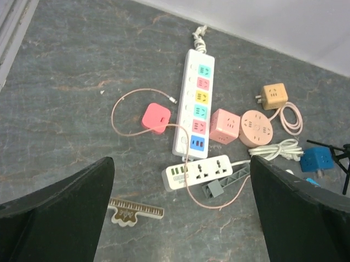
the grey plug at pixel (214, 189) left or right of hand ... right
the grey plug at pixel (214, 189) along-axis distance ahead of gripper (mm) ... 150
